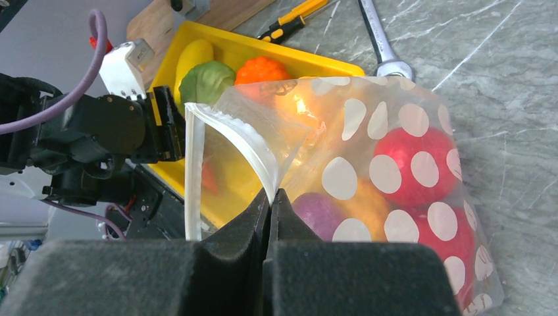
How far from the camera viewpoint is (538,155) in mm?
266

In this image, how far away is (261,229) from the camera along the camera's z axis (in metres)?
0.091

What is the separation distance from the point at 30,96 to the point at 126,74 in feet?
0.286

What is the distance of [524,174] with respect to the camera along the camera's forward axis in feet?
0.880

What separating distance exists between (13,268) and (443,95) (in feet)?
3.530

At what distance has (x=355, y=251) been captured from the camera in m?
0.033

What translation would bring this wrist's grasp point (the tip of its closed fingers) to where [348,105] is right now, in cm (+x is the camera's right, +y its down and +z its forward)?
(5.1, -5.5, 5.3)

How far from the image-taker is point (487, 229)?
0.897ft

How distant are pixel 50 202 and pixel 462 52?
0.643m

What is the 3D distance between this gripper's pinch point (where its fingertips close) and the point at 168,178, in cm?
35.3

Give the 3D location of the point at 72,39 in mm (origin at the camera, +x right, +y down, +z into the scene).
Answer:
(-486, -269, 647)

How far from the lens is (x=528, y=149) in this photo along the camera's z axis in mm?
271

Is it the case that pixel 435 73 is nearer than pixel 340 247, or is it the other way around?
pixel 340 247

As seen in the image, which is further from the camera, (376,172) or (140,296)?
(376,172)

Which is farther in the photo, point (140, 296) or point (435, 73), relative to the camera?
point (435, 73)

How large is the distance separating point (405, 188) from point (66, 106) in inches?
10.70

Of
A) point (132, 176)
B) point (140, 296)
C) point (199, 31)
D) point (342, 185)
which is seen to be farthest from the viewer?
point (132, 176)

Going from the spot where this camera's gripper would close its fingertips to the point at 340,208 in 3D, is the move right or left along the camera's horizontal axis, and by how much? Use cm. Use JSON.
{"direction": "right", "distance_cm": 4.0}

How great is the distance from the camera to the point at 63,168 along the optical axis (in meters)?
0.291

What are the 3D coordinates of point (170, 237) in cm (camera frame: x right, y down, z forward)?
(-19.5, 14.0, 48.8)

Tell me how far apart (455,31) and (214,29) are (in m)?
0.342

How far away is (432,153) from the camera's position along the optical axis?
0.741ft

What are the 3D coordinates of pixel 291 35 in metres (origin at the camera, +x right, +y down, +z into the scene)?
(0.011, -0.189, 0.446)

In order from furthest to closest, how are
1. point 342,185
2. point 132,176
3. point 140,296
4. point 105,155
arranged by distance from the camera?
point 132,176, point 105,155, point 342,185, point 140,296

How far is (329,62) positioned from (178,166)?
30.6 centimetres

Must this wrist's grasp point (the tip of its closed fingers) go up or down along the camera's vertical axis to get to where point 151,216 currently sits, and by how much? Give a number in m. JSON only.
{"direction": "down", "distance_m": 0.092}

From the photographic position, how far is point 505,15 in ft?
0.998
